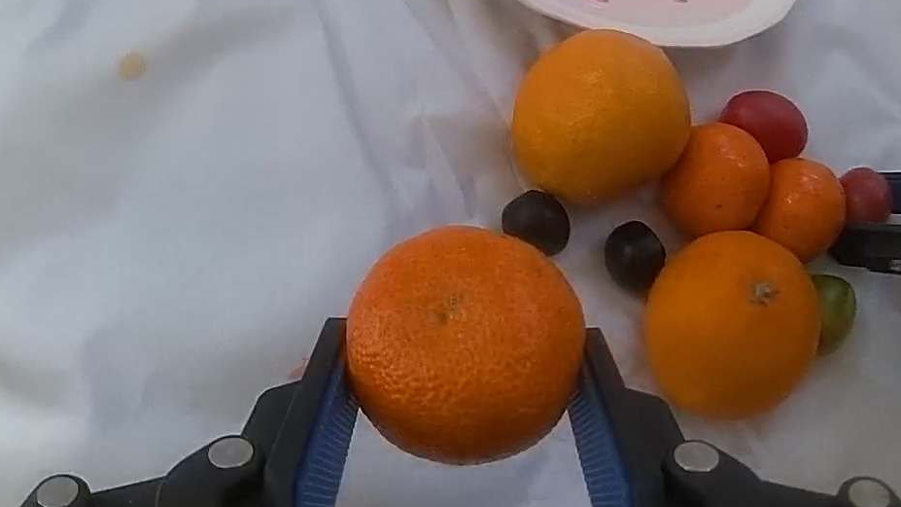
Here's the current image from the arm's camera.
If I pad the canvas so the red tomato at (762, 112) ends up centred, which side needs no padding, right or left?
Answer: left
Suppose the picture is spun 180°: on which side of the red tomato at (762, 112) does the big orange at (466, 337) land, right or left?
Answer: right
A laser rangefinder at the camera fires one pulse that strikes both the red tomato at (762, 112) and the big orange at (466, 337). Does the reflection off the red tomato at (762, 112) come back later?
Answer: yes
